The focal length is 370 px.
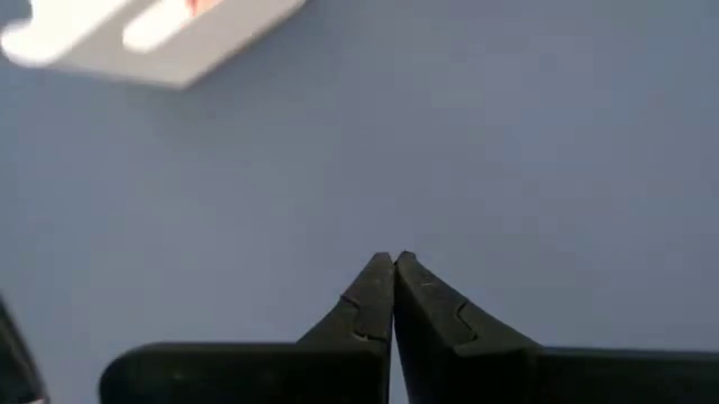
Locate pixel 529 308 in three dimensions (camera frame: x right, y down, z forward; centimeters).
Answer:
(8.6, 5.2, 18.8)

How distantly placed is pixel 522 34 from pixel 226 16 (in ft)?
0.48

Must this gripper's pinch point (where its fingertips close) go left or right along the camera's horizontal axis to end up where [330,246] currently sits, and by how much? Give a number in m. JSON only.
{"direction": "left", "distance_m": 0.028}

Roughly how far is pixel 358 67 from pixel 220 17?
0.07 meters

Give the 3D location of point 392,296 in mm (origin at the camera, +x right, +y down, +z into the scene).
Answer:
(6, 19, 78)

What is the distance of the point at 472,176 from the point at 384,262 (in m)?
0.11

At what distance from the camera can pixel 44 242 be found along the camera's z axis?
0.26 metres

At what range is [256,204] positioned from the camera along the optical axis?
218mm

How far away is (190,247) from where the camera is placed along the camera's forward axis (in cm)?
23.0

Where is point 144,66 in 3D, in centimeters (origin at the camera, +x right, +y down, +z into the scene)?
(-10.7, -6.9, 17.9)

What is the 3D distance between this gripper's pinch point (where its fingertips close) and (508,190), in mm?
105

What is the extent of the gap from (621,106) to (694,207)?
58 millimetres

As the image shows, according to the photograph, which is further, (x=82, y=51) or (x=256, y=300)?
(x=256, y=300)

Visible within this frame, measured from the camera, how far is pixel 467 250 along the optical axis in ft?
0.63

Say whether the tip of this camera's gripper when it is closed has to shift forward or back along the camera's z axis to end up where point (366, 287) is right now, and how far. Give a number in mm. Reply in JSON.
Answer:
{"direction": "back", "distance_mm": 29}

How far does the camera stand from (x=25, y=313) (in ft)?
0.86

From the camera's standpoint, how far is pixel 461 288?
195mm

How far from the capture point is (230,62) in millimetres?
218

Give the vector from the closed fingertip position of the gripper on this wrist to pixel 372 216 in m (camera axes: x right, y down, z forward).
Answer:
(-0.005, -0.013, 0.095)

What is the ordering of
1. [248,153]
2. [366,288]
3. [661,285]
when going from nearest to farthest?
1. [366,288]
2. [661,285]
3. [248,153]

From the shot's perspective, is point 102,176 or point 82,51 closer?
point 82,51

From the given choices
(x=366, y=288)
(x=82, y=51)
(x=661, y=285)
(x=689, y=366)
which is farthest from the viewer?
(x=661, y=285)

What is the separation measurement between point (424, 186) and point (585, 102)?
0.291 ft

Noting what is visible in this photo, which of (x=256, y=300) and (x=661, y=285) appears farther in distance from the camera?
(x=256, y=300)

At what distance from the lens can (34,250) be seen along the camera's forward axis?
25.7 centimetres

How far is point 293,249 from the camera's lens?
8.44 inches

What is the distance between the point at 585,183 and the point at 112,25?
22.0 cm
